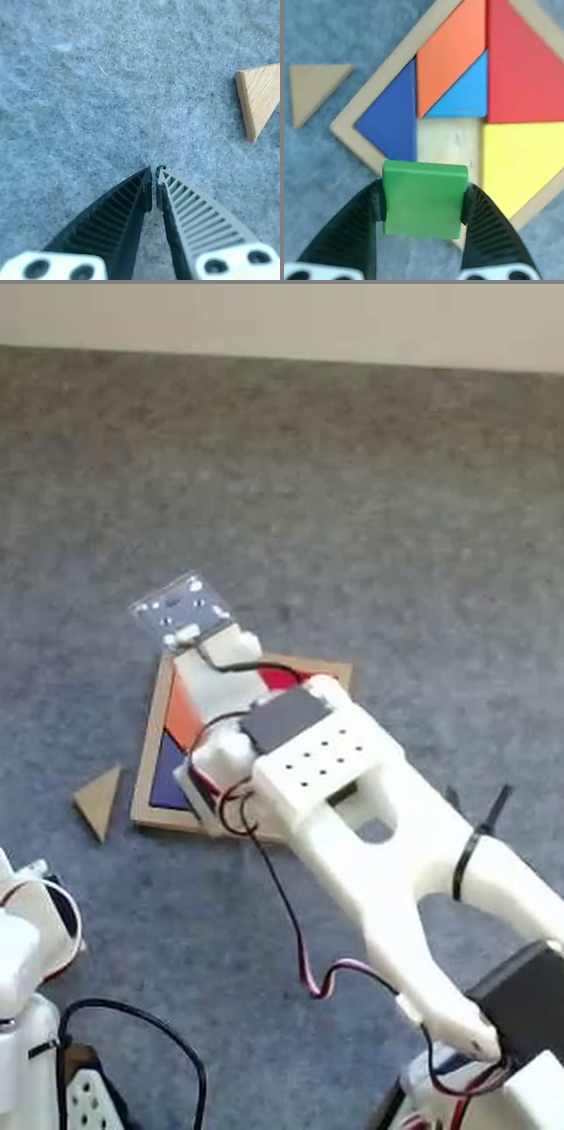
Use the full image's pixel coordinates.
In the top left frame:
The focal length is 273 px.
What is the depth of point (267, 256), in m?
0.073
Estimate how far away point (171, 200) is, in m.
0.099
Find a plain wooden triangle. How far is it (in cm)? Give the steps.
Location: (265, 92)
Opposite edges: (236, 74), (279, 101)
Apparent size = √((279 - 236)² + (101 - 74)²) = 51 px
Physical size ≈ 2.4 cm
Distance from the camera = focal length · physical size / apparent size = 273 · 2.4 / 51 = 12.8 cm
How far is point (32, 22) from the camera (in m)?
0.121
